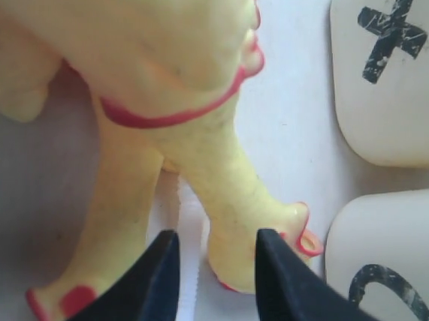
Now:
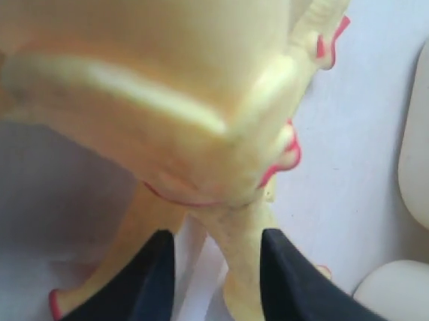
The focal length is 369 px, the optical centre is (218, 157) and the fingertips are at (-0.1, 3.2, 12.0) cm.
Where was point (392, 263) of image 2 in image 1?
[352, 202]
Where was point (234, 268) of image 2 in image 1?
[216, 216]
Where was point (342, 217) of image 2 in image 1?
[300, 167]
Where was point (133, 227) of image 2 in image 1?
[105, 199]
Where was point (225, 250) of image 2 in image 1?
[206, 195]
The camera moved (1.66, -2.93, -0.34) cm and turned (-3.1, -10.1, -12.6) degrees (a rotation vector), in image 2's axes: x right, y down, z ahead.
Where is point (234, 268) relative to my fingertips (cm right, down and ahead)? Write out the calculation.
In image 1: (216, 216)
Lens distortion: small
With the camera's turn undone = (216, 216) rotated by (3.1, 10.1, 12.6) degrees = (270, 202)
Parallax in y = 202 − 268 = -66 px
Pixels from centre = 202 − 157 = 45 px
Depth = (focal length × move down − pixels from centre × move ahead) / parallax = (369 × (-2.93) − 45 × (-0.34)) / (-66) = (-1081.17 − (-15.3)) / (-66) = -1065.87 / (-66) = 16.1 cm
Right of the camera = (x − centre x) × depth / focal length = (234 − 218) × 16.1 / 369 = 0.7 cm
Down from the camera = (y − centre y) × depth / focal length = (268 − 157) × 16.1 / 369 = 4.8 cm
Offset = (right, down, depth) − fingertips = (0.7, 4.8, 16.1) − (-0.1, 3.2, 12.0) = (0.8, 1.6, 4.1) cm
If I closed now, would that point be between the fingertips? no
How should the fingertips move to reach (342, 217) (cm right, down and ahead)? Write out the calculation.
In image 1: (300, 167)
Lens distortion: small
With the camera's turn undone = (300, 167) rotated by (3.1, 10.1, 12.6) degrees = (369, 173)
Parallax in y = 173 − 217 = -44 px
Pixels from centre = 173 − 157 = 16 px
Depth = (focal length × move down − pixels from centre × move ahead) / parallax = (369 × (-2.93) − 16 × (-0.34)) / (-44) = (-1081.17 − (-5.44)) / (-44) = -1075.73 / (-44) = 24.4 cm
Right of the camera = (x − centre x) × depth / focal length = (342 − 218) × 24.4 / 369 = 8.2 cm
Down from the camera = (y − centre y) × depth / focal length = (217 − 157) × 24.4 / 369 = 4.0 cm
Offset = (right, down, depth) − fingertips = (8.2, 4.0, 24.4) − (-0.1, 3.2, 12.0) = (8.3, 0.8, 12.4) cm
If I closed now, would that point be between the fingertips? no
